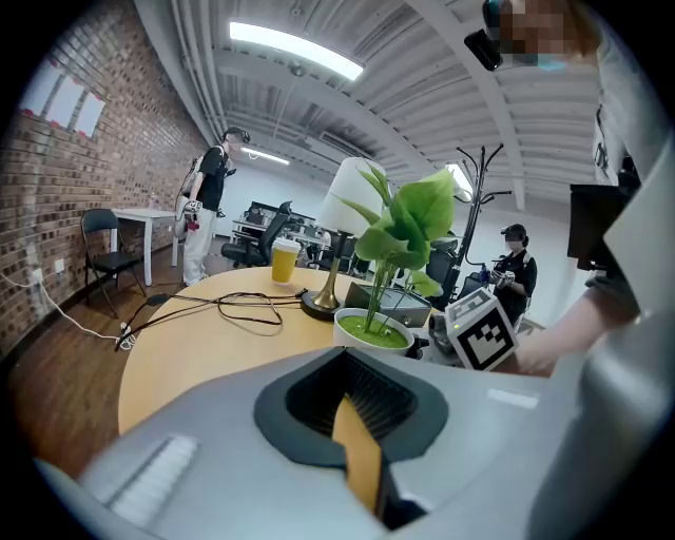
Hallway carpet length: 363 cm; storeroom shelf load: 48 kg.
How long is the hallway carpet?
363 cm
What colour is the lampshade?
White
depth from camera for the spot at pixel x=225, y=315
0.269 m.
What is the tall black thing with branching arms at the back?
It is a coat rack.
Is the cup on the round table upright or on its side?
Upright
